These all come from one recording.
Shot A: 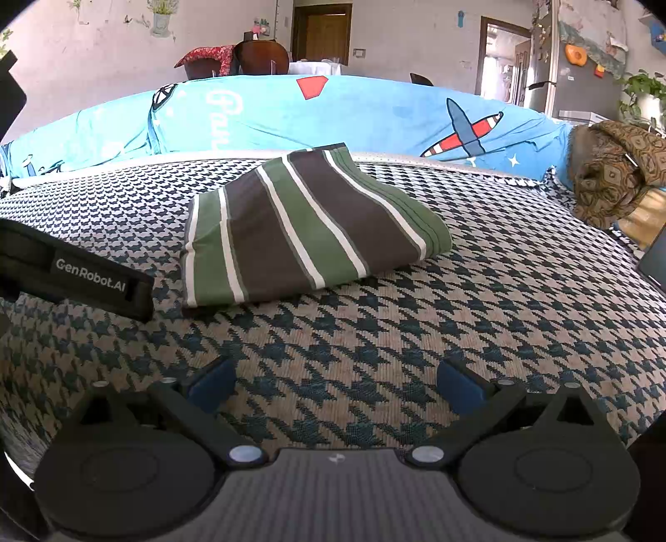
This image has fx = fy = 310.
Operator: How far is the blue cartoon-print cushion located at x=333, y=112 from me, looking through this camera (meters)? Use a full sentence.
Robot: The camera depth at the blue cartoon-print cushion located at x=333, y=112 is 0.513 meters.
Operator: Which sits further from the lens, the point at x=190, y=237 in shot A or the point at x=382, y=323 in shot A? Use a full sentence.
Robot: Given the point at x=382, y=323 in shot A and the point at x=190, y=237 in shot A, the farther one from the lens is the point at x=190, y=237 in shot A.
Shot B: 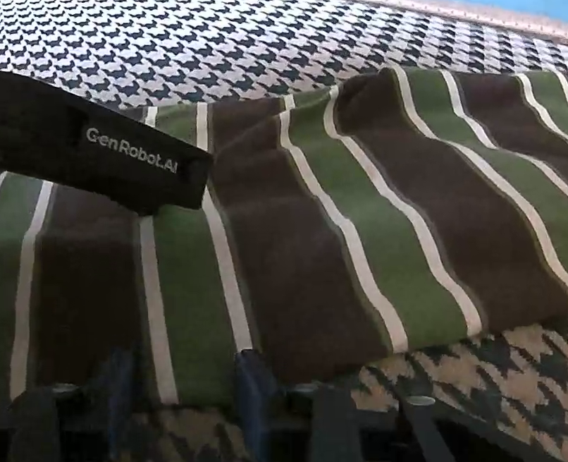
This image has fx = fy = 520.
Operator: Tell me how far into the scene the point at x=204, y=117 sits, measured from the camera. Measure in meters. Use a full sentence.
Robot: The point at x=204, y=117 lies at roughly 0.281 meters from the camera.
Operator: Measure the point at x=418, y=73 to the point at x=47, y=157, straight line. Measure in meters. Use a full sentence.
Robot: The point at x=418, y=73 and the point at x=47, y=157 sit about 0.218 meters from each other.
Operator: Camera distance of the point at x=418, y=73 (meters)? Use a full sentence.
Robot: In this image, the depth of the point at x=418, y=73 is roughly 0.282 meters.
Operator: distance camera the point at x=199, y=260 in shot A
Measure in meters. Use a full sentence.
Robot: The point at x=199, y=260 in shot A sits 0.197 meters from the camera.
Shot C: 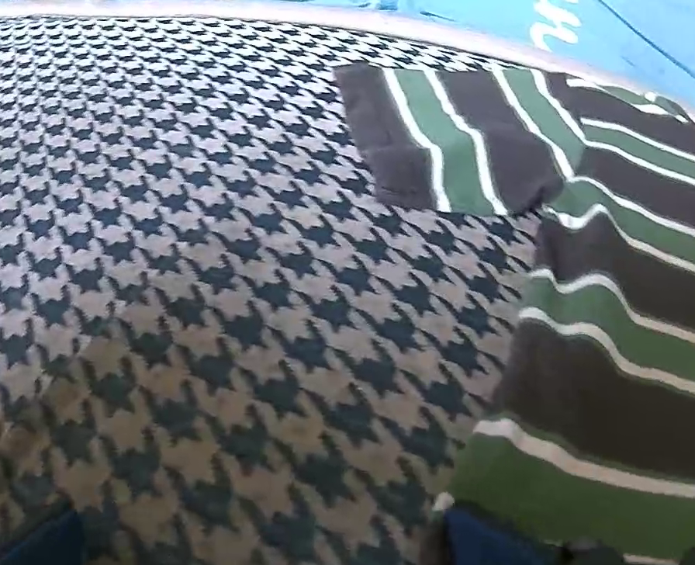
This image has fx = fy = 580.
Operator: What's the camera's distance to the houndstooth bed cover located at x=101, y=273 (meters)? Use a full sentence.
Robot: Looking through the camera, the houndstooth bed cover located at x=101, y=273 is about 0.222 meters away.
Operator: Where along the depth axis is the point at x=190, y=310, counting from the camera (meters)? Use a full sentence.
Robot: The point at x=190, y=310 lies at roughly 0.208 meters from the camera.
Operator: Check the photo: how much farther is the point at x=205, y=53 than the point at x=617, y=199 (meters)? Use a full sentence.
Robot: Along the optical axis, the point at x=205, y=53 is offset behind the point at x=617, y=199 by 0.127 meters.
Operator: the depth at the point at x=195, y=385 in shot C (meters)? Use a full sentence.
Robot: The range from the camera to the point at x=195, y=385 in shot C is 0.181 meters.
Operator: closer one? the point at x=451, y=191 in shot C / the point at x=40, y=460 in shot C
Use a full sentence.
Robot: Between the point at x=451, y=191 in shot C and the point at x=40, y=460 in shot C, the one more in the foreground is the point at x=40, y=460 in shot C.
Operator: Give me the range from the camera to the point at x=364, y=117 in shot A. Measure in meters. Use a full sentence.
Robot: From the lens, the point at x=364, y=117 in shot A is about 0.514 meters away.
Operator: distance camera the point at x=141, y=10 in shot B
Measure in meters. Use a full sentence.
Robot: The point at x=141, y=10 in shot B lies at roughly 0.462 meters from the camera.
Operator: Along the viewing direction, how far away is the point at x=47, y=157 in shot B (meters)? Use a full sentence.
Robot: The camera is separated from the point at x=47, y=157 in shot B by 0.131 meters.
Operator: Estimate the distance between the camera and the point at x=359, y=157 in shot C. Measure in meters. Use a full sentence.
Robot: The point at x=359, y=157 in shot C appears at a camera distance of 0.305 meters.
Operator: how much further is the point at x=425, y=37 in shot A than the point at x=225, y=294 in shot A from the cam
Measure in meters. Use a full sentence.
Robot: The point at x=425, y=37 in shot A sits deeper in the scene than the point at x=225, y=294 in shot A, by 2.711 meters.
